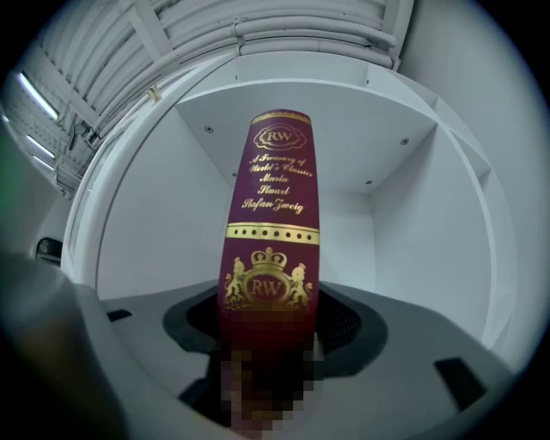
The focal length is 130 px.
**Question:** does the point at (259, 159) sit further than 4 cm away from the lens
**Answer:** yes

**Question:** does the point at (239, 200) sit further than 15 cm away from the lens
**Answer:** no

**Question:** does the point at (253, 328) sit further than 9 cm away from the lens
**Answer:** no

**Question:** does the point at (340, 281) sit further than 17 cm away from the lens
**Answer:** yes

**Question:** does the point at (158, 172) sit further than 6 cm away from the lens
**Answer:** yes

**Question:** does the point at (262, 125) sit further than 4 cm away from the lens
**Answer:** yes

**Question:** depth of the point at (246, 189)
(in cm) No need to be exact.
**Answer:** The point at (246, 189) sits 6 cm from the camera.

